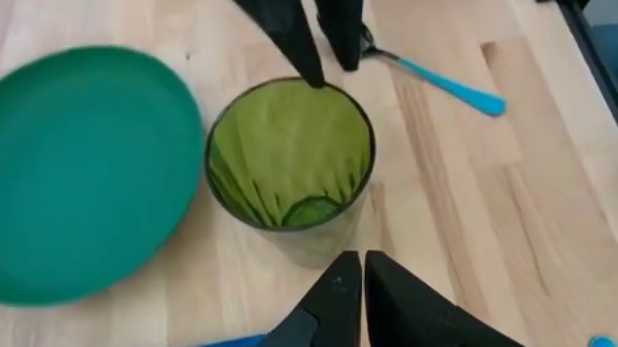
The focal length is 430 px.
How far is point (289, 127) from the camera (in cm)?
25.6
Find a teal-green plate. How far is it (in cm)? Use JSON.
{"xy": [62, 185], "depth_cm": 39.4}
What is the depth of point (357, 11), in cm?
21.1
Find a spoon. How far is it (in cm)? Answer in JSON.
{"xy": [482, 100], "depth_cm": 39.0}
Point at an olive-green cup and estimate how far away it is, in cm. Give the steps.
Location: (291, 136)
Edge pixels: (250, 225), (346, 94)
Size in pixels = sqrt((346 - 250)^2 + (225 - 94)^2) = 162 px
Actual size: about 9.6 cm
Depth = focal length * actual size / size in pixels = 430 * 9.6 / 162 = 25.5 cm
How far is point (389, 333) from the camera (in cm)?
7.9
